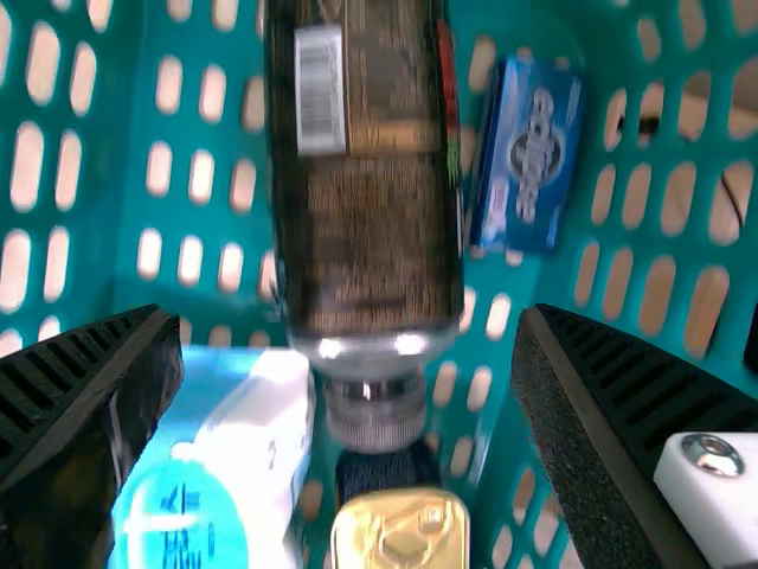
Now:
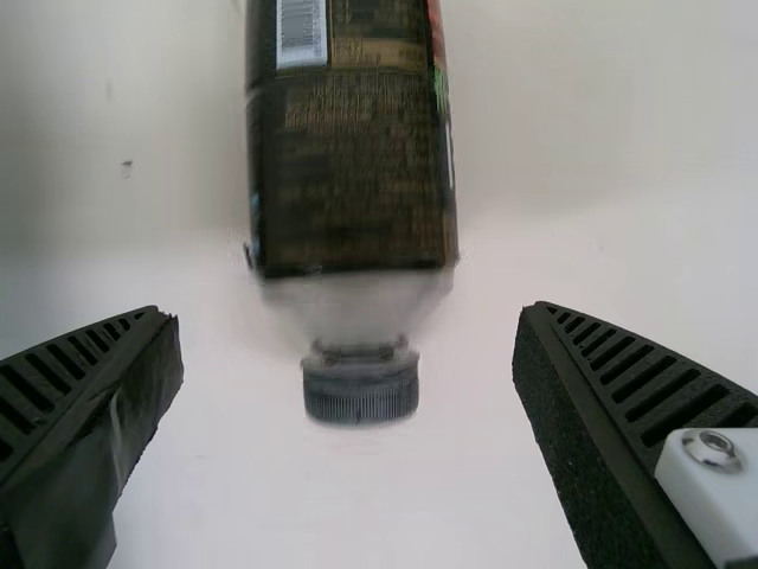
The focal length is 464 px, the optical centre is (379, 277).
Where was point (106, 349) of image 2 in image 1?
on the gripper
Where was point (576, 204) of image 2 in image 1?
out of view
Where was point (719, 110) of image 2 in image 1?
out of view
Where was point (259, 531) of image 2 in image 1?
out of view
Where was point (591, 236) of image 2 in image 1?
out of view
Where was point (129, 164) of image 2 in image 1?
out of view
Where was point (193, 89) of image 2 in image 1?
out of view
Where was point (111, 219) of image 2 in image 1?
out of view
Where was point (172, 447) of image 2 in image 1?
out of view
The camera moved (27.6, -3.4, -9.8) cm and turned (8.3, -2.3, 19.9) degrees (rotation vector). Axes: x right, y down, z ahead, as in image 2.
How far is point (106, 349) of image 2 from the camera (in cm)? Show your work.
In image 1: it moves with the camera, so can't triangulate
Estimated depth ≈ 9.7 cm
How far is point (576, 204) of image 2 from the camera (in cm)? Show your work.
In image 1: out of view, so can't triangulate
Estimated depth ≈ 20.6 cm
